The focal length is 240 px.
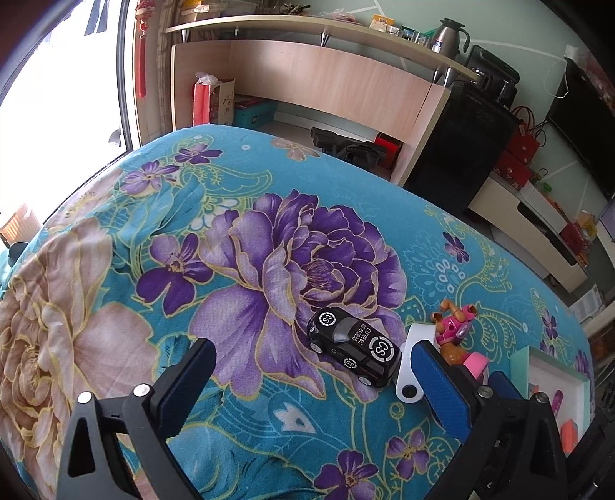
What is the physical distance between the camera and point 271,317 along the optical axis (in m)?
0.170

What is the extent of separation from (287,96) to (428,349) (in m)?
1.477

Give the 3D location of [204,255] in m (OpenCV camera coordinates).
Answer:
(-0.090, -0.013, 0.184)

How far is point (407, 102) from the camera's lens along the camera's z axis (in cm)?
90.8

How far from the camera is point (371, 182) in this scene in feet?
1.006

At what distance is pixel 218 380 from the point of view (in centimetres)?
13.4

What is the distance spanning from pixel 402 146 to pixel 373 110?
10.21 inches

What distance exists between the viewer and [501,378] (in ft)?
0.467

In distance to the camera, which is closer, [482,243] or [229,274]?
[229,274]

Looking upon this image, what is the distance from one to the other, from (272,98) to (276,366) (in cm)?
149.4

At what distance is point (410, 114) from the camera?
0.956 m

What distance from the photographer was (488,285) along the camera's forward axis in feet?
0.792

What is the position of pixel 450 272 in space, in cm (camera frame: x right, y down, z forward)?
(15.8, 0.1, 23.7)

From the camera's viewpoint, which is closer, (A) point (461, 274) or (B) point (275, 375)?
(B) point (275, 375)

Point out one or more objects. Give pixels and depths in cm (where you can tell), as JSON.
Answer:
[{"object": "black toy car", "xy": [353, 352], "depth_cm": 14.5}, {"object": "cloth-covered table", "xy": [153, 269], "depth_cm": 16.1}, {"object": "white band", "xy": [408, 372]}]

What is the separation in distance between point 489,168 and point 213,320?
1.274 metres

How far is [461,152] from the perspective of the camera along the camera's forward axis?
852mm

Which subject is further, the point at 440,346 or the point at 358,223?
the point at 358,223
